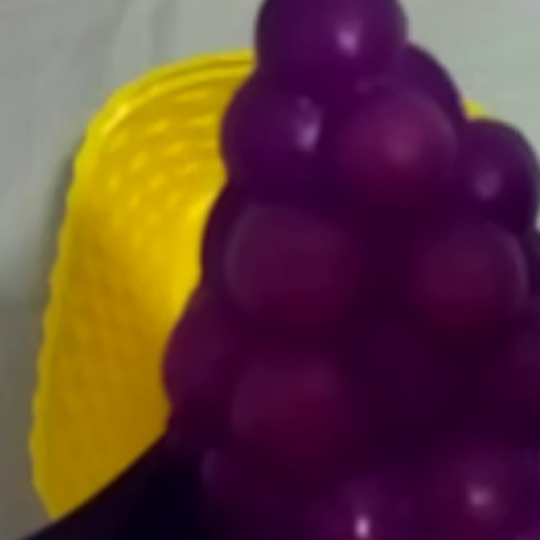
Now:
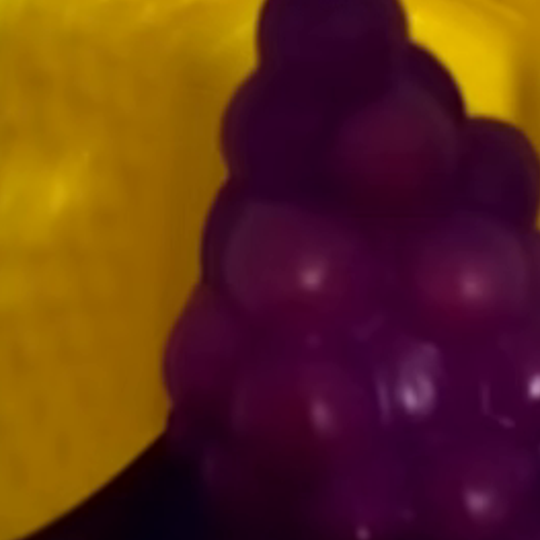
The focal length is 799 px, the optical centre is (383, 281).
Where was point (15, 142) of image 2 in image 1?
[83, 251]
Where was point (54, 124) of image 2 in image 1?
[103, 245]
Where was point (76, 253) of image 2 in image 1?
[112, 327]
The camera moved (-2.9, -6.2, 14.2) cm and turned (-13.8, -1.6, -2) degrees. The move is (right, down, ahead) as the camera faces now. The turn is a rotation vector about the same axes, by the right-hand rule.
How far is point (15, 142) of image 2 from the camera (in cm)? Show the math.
In image 1: (83, 251)
Lens distortion: too large to triangulate
Depth by eye ≈ 18.5 cm
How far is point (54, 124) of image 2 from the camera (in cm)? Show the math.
In image 1: (103, 245)
Lens distortion: too large to triangulate
Depth by eye ≈ 20.3 cm
